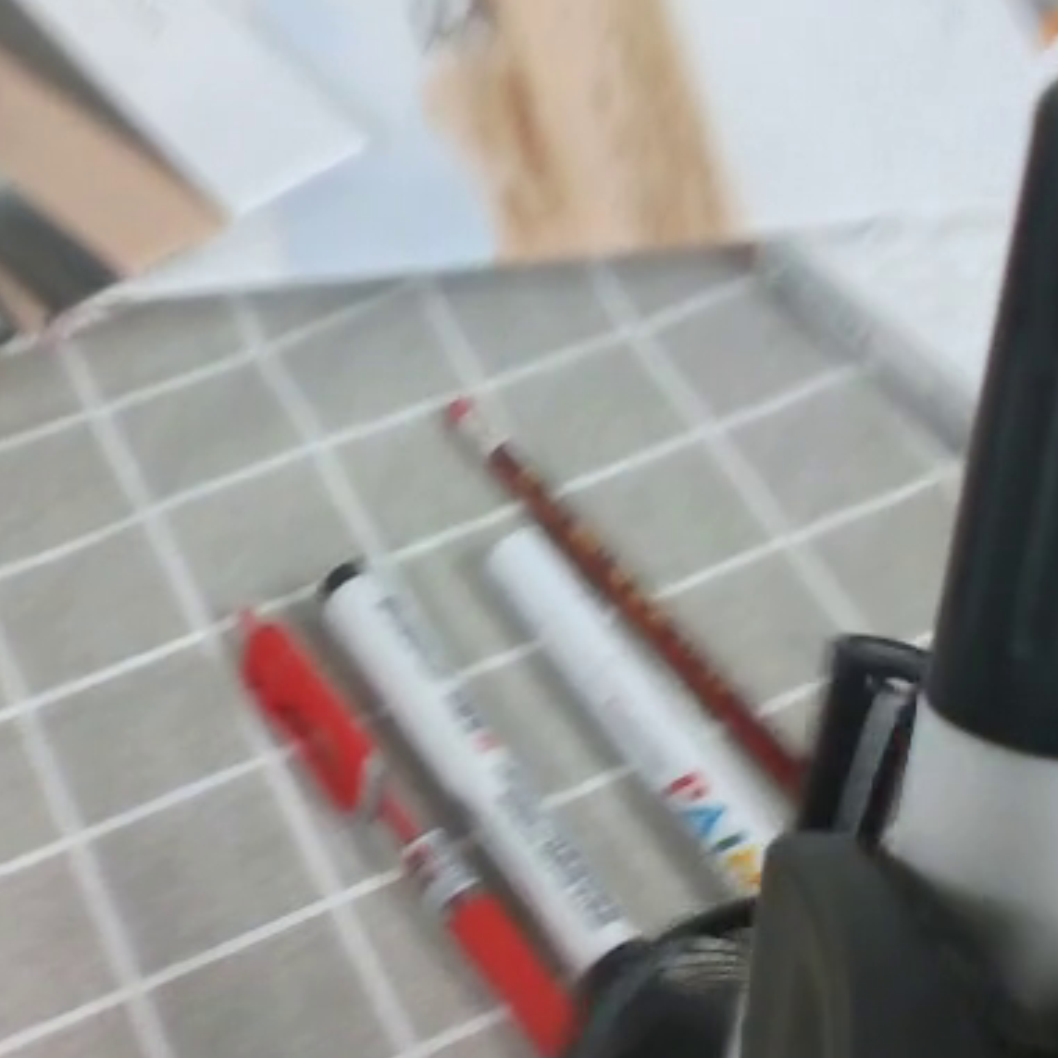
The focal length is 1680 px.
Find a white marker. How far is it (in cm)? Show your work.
Pixel: (653, 734)
Opposite edges: (606, 732), (661, 690)
Size in pixels = √((661 - 606)² + (732 - 690)²) = 69 px
Physical size ≈ 1.6 cm
Depth = focal length · physical size / size in pixels = 1680 · 1.6 / 69 = 39.0 cm
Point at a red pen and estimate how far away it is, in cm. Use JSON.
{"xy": [284, 678], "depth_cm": 39.8}
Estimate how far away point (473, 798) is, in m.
0.377
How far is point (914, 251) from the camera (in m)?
0.463
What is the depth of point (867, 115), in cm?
49.3
